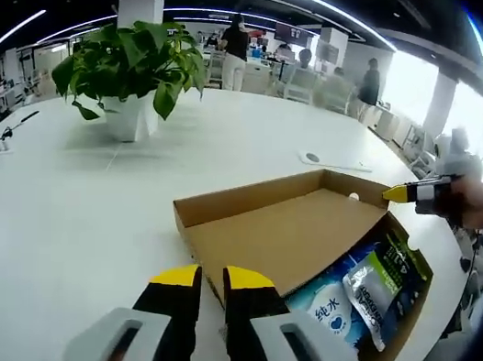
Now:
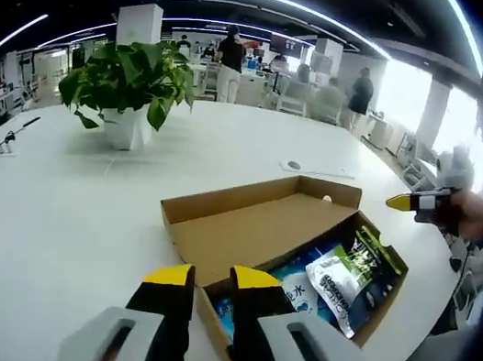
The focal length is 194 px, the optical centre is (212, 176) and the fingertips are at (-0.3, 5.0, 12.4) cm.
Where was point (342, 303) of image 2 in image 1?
[376, 316]
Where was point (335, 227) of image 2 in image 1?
[368, 232]
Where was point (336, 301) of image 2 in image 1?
[370, 314]
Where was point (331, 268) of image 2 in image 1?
[365, 277]
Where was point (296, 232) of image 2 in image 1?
[324, 234]
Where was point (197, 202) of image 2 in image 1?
[215, 201]
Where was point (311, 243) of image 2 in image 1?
[345, 250]
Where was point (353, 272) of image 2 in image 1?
[386, 280]
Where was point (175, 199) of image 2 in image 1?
[190, 199]
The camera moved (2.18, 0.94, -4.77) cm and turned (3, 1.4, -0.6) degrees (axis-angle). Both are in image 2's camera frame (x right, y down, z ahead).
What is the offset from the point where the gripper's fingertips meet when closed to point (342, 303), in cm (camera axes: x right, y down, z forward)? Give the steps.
Same point in image 1: (376, 316)
Lens distortion: too large to triangulate
Depth by eye ≈ 15.6 cm
Right of the camera ≈ 15.7 cm
Down from the camera ≈ 15.4 cm
From the fingertips = (right, down, depth) - fingertips = (15.7, 15.4, 15.6) - (-0.3, 5.0, 12.4) = (16.0, 10.4, 3.2) cm
Between the fingers? no
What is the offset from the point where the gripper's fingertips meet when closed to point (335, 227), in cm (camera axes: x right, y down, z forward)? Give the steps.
Same point in image 1: (368, 232)
Lens distortion: too large to triangulate
Depth by eye ≈ 23.7 cm
Right of the camera ≈ 18.1 cm
Down from the camera ≈ 7.5 cm
From the fingertips = (right, down, depth) - fingertips = (18.1, 7.5, 23.7) - (-0.3, 5.0, 12.4) = (18.4, 2.5, 11.3) cm
Between the fingers? no
